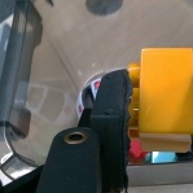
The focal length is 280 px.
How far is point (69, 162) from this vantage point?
0.064 meters

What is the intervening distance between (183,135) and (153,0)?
177 millimetres

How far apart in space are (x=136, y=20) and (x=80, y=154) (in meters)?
0.213

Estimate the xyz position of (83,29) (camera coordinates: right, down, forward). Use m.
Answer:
(-0.011, -0.062, 0.258)

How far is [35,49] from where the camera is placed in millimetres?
215

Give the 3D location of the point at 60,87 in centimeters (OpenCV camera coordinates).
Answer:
(-3.1, -0.8, 25.6)

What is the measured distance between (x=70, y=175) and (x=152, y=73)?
5.5 cm

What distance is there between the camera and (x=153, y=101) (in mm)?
97

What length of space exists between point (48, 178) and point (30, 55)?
159mm

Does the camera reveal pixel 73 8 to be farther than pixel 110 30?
No

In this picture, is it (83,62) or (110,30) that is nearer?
(110,30)

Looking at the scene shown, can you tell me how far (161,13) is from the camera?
0.824ft

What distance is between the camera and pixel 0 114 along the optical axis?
0.167 metres

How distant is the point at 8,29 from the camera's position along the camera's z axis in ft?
0.728

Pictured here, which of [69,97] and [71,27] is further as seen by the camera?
[69,97]

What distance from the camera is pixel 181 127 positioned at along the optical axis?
0.301ft

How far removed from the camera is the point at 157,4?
242 mm
